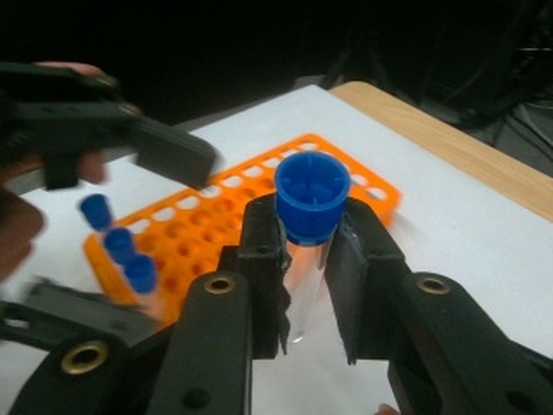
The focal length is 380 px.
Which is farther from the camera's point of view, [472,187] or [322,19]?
[322,19]

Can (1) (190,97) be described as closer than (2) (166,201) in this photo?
No

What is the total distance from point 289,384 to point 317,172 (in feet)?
0.723

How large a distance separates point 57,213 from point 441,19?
1364 millimetres

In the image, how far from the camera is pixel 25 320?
0.109m

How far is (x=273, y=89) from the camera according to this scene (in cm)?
145.1

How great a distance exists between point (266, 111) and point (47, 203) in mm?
288

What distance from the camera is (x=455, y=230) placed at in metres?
0.358

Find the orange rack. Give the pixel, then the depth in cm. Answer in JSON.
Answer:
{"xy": [225, 218], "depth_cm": 30.5}

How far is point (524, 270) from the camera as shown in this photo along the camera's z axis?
1.068ft

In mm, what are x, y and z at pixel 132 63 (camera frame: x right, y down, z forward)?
(-394, -394, 1010)

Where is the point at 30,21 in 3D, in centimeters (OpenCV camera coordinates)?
(-53.6, -40.5, 79.7)

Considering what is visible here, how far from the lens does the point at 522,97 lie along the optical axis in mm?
1667

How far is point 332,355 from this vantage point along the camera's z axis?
10.79 inches

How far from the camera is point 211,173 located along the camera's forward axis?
17.9 cm

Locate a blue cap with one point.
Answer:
(313,196)

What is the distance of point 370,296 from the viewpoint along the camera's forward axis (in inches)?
3.06

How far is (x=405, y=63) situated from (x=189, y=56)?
32.57 inches

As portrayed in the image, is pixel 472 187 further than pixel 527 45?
No
